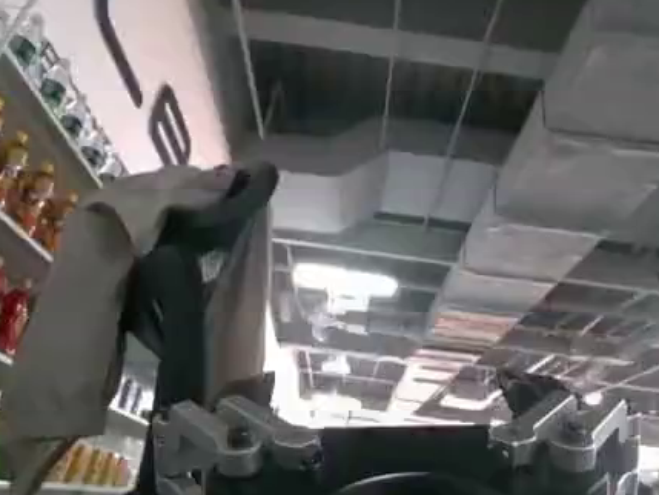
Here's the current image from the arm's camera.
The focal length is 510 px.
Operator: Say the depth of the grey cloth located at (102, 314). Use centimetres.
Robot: 43.3 centimetres
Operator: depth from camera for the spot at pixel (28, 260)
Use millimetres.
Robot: 1076 millimetres
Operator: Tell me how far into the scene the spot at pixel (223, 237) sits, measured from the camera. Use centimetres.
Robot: 49.2 centimetres
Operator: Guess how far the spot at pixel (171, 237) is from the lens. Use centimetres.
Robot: 47.8 centimetres
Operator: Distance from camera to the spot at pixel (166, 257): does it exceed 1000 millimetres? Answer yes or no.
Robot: no
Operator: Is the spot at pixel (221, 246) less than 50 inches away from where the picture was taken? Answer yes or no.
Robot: yes
